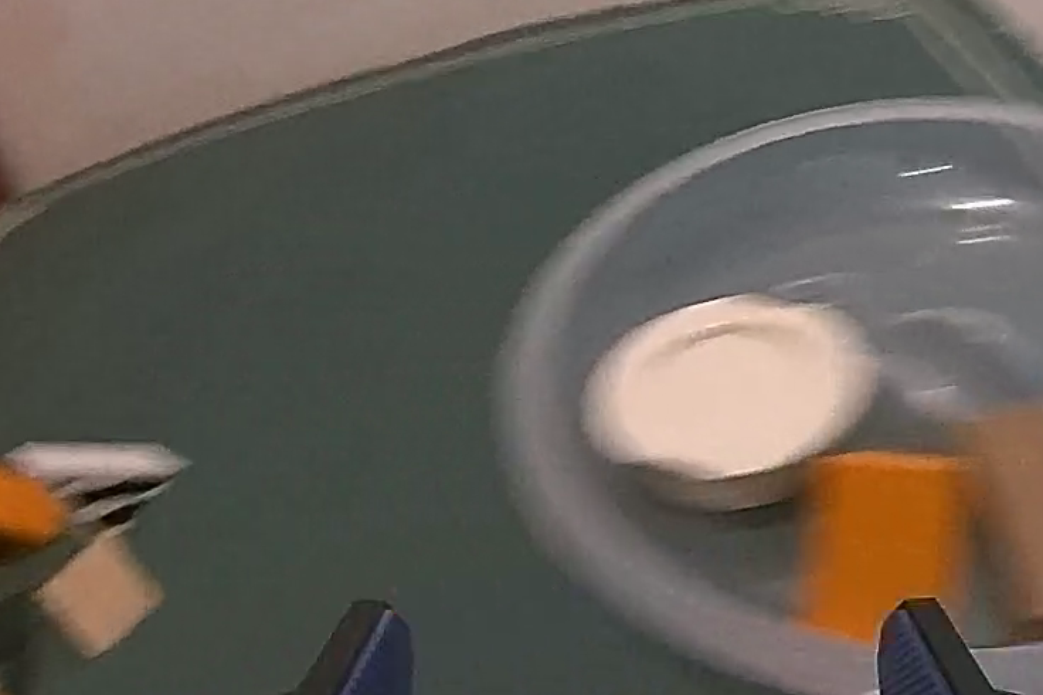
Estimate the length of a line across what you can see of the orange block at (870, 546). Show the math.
Real size ≈ 3.5 cm
Edge pixels: (803, 544), (966, 551)
Apparent size = sqrt((966 - 803)^2 + (551 - 544)^2) = 163 px
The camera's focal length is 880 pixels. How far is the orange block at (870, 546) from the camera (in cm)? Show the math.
Distance from the camera = focal length * real size / apparent size = 880 * 3.5 / 163 = 18.9 cm
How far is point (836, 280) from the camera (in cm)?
26.9
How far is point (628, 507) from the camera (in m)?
0.207
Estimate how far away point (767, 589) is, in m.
0.194
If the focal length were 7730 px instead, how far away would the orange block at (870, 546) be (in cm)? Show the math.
Distance from the camera = focal length * real size / apparent size = 7730 * 3.5 / 163 = 166.0 cm
